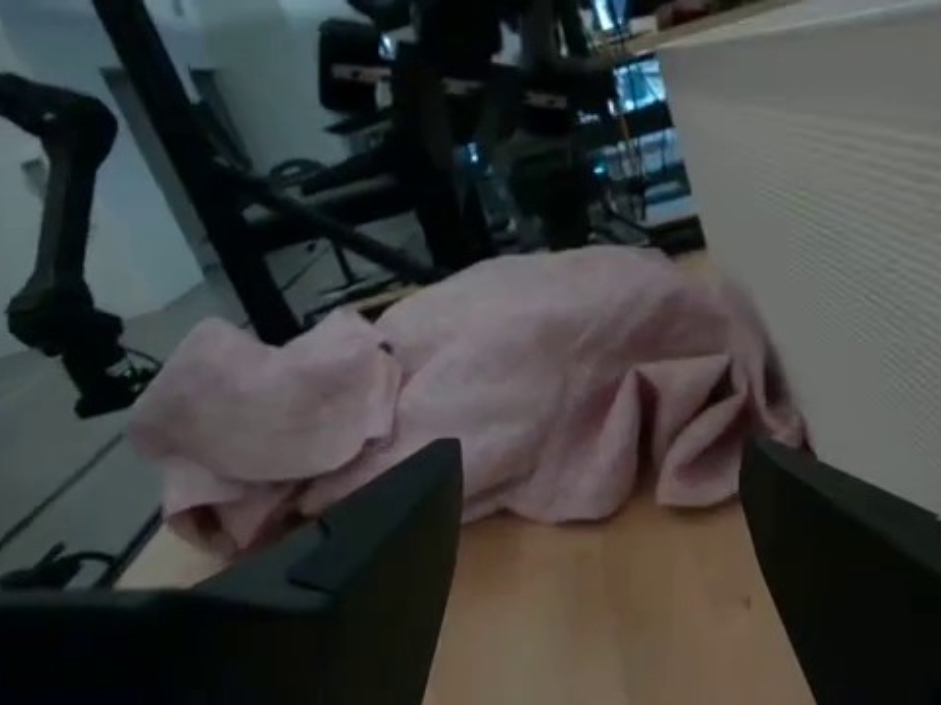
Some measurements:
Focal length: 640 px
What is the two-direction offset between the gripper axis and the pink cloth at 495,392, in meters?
0.037 m left, then 0.095 m down.

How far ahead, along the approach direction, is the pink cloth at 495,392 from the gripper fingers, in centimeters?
24.4 cm.

